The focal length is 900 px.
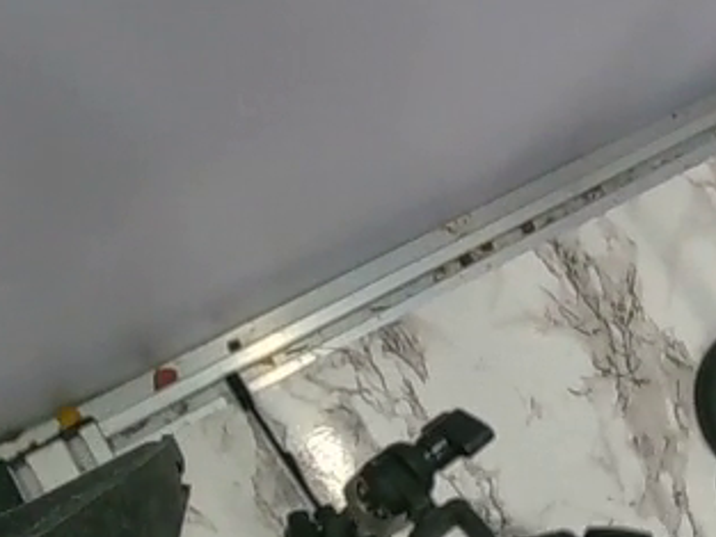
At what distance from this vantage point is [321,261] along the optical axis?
1.695 feet

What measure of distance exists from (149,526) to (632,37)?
395 millimetres

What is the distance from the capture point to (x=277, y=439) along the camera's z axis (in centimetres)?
49.9

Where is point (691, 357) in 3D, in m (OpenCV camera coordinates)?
(0.209, 0.055, 0.538)

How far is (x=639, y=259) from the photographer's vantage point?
559 millimetres

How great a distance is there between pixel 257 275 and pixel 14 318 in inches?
5.17

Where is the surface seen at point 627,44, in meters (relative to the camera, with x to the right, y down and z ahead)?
(0.141, -0.117, 0.464)

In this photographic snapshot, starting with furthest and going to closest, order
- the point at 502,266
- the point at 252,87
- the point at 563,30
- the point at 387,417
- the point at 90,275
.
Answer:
1. the point at 502,266
2. the point at 387,417
3. the point at 563,30
4. the point at 90,275
5. the point at 252,87

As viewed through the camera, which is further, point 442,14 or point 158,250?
point 158,250

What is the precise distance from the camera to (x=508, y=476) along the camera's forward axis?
19.78 inches

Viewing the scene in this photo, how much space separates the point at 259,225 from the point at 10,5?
201 mm

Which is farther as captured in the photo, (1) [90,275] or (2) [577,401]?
(2) [577,401]

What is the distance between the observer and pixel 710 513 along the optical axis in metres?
0.51

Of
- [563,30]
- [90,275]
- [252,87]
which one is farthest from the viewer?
[563,30]

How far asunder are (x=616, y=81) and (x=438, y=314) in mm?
169

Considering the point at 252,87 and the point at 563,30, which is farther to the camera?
the point at 563,30

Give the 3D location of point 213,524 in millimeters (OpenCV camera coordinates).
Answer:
(-76, 136, 481)

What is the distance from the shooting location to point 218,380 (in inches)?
20.32

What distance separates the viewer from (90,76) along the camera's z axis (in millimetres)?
267

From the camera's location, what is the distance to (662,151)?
0.60 metres

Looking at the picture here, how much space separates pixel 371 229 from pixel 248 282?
78 mm

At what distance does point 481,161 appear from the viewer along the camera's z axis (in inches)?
19.94

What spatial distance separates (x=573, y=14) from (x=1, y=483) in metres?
0.37
